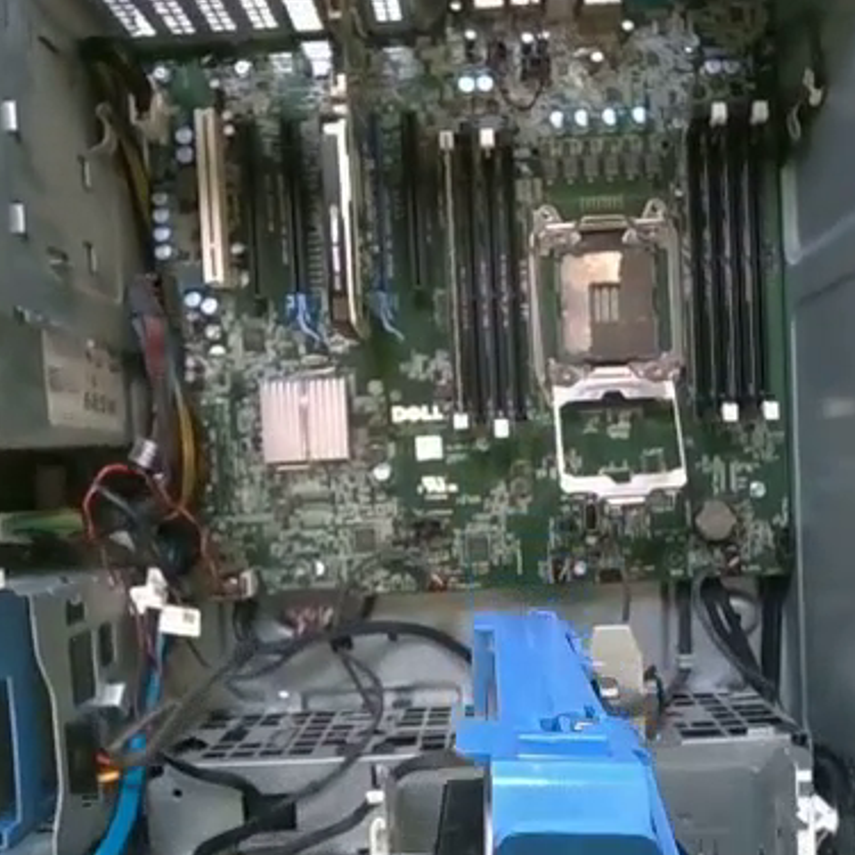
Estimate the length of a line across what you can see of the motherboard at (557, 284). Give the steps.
Actual span ~ 31.0 cm
Endpoints: (175, 303), (781, 274)
Span in pixels = sqrt((781 - 175)**2 + (303 - 274)**2) = 607 px
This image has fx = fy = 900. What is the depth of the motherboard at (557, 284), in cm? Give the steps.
Depth = focal length * actual span / span in pixels = 900 * 31.0 / 607 = 46.0 cm
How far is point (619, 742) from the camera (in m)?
0.126
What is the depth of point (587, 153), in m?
0.453
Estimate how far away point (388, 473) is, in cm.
46.0
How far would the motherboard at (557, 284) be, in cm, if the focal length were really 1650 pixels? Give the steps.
Depth = focal length * actual span / span in pixels = 1650 * 31.0 / 607 = 84.3 cm
